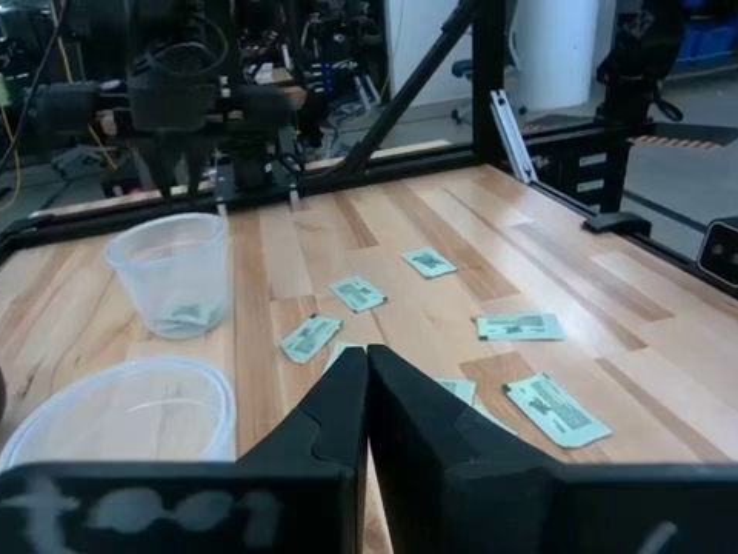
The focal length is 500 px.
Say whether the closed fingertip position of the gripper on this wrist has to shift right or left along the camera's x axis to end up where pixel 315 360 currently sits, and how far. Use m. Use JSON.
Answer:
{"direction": "left", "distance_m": 0.043}

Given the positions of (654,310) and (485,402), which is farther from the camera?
(654,310)

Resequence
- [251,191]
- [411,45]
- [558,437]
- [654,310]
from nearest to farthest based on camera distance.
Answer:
1. [558,437]
2. [654,310]
3. [251,191]
4. [411,45]

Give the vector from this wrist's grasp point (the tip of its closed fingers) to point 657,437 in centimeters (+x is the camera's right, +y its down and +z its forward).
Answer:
(16.6, 7.3, 19.1)

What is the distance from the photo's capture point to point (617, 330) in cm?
39.5

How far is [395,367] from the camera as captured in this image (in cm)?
9.3

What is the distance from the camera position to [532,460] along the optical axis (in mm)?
60

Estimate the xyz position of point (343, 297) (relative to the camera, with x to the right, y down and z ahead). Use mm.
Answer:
(-25, 20, 475)

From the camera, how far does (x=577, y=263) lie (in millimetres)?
492

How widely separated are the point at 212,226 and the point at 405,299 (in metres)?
0.191

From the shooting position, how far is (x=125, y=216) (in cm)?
71.0

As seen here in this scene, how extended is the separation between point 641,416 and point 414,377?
286 millimetres

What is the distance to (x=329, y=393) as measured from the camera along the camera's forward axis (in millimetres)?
80

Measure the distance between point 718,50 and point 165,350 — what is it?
5665mm

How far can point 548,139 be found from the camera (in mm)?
816

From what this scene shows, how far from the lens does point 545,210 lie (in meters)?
0.621

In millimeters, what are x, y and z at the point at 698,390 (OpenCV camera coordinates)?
(208, 72, 333)

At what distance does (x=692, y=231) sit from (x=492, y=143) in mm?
2091

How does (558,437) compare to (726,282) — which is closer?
(558,437)

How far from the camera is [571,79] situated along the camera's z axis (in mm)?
4259

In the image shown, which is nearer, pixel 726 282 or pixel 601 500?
pixel 601 500

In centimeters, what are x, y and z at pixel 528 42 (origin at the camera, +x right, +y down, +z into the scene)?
(129.5, -192.6, 421.3)

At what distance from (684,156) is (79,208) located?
11.895 feet

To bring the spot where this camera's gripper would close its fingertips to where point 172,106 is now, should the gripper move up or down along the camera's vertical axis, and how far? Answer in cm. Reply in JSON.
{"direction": "up", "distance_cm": 13.4}

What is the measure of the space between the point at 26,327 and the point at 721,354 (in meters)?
0.606

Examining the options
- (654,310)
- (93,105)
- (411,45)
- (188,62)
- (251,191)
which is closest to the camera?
(188,62)

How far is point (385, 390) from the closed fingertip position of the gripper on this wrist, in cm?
2.6
